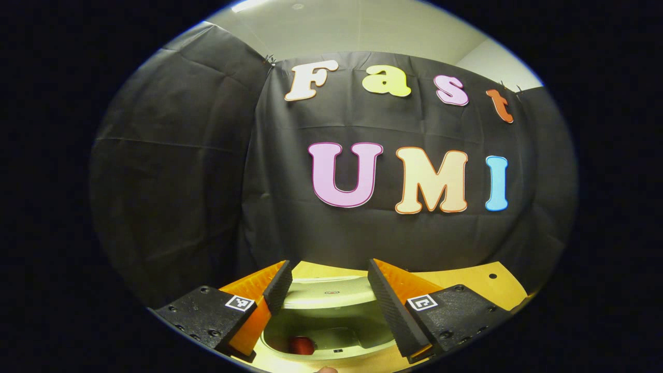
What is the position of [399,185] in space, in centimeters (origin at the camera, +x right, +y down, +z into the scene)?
(26.8, -1.3, 60.6)

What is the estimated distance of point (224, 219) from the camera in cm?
60.9

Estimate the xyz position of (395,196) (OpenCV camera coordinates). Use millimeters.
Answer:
(256, 38, 613)

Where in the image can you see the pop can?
[302,345]

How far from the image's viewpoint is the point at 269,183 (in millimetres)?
764

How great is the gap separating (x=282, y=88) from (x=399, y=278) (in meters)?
0.976

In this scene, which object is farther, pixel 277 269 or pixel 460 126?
pixel 460 126

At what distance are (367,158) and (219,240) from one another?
29.30 inches

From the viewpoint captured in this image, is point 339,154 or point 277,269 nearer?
point 277,269

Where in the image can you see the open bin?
[331,332]

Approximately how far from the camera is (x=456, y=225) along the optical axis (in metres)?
0.548

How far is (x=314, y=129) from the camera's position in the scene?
0.678 m

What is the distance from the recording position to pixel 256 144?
2.448 ft

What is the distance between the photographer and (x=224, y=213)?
608 millimetres

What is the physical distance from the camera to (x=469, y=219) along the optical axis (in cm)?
52.7

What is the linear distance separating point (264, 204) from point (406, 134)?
75.3 centimetres

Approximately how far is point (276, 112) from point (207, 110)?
14.72 inches

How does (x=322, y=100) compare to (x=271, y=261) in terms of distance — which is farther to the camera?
(x=271, y=261)

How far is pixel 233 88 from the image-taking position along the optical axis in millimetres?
498
